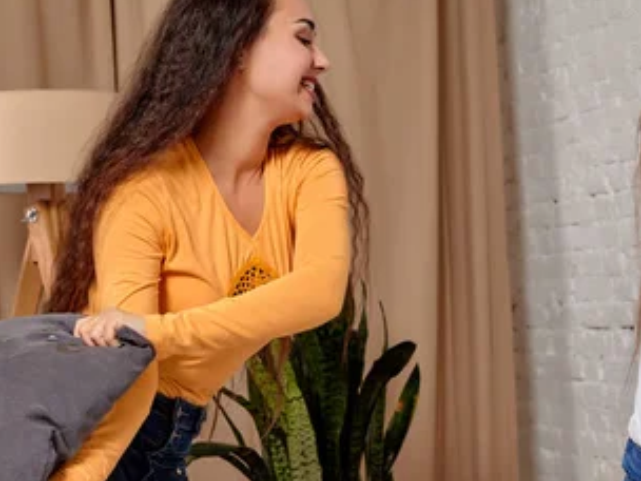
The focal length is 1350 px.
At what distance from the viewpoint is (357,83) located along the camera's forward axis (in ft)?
13.3

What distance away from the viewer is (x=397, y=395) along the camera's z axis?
13.3 feet

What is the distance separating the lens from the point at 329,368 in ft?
10.8

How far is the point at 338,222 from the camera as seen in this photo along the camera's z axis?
1.96m

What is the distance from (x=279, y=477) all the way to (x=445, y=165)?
135 centimetres

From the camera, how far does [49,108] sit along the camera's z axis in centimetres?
311

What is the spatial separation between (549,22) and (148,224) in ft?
8.03

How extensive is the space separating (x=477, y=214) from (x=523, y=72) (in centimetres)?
48

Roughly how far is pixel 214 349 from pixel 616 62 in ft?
7.46

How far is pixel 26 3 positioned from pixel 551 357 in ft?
6.07

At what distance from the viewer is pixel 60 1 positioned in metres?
3.79

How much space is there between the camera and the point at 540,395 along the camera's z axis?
13.7ft

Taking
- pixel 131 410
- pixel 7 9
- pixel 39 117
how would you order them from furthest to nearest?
pixel 7 9, pixel 39 117, pixel 131 410

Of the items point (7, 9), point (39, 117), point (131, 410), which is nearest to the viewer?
point (131, 410)

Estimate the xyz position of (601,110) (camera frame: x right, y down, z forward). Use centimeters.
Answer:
(81, -37, 385)

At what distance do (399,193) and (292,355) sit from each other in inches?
38.4

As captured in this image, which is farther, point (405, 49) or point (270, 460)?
point (405, 49)

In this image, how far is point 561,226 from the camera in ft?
13.3

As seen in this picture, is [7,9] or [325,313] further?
[7,9]

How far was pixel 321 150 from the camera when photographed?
6.85ft

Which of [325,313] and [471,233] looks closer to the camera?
[325,313]

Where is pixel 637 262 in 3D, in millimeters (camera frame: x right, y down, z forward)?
(870, 60, 3647)

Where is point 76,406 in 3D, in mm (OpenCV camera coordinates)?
(-294, 201, 1651)
